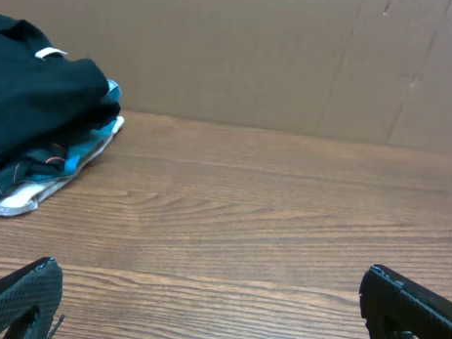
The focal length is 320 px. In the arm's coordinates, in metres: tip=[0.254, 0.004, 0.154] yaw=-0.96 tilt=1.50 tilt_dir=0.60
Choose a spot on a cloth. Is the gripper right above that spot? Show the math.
Cloth: at (8, 101)
Going straight down, the gripper lands: below the picture
Error right in the picture ≈ -0.195 m
Error up in the picture ≈ 0.228 m
Picture right, in the arm's axes = (cos(yaw), sin(yaw)) = (cos(-0.96), sin(-0.96)) = (0.574, -0.819)
Picture up, in the arm's axes = (-sin(yaw), cos(yaw)) = (0.819, 0.574)
Move = error right · picture right + error up · picture up = -0.195 · (0.574, -0.819) + 0.228 · (0.819, 0.574) = (0.075, 0.291) m
Goal = tip + move = (0.254, 0.004) + (0.075, 0.291) = (0.329, 0.295) m
Length of the move = √(0.075² + 0.291²) = 0.301 m
Lined up (within 0.02 m)? 0.301 ≥ 0.02, so no
